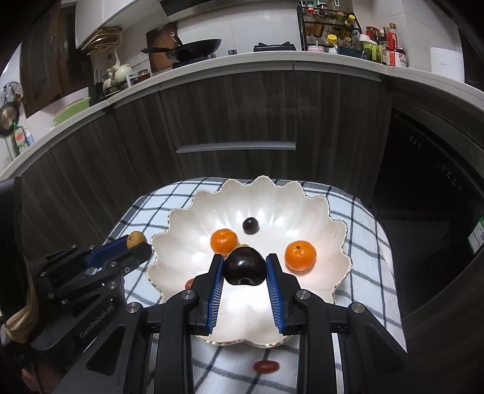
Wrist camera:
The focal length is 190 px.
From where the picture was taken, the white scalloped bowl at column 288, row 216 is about 320 mm away.
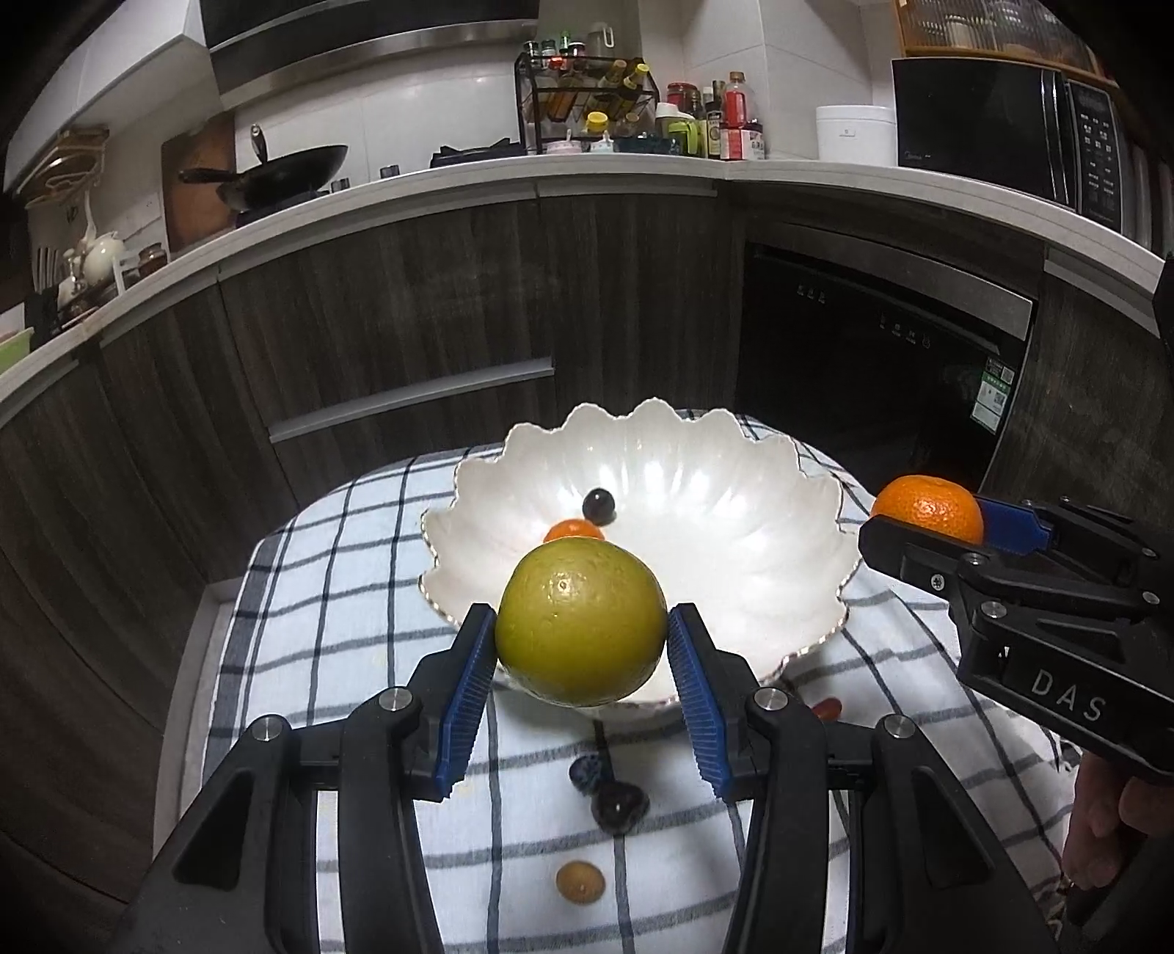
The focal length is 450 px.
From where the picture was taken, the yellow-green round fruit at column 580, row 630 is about 96 mm away.
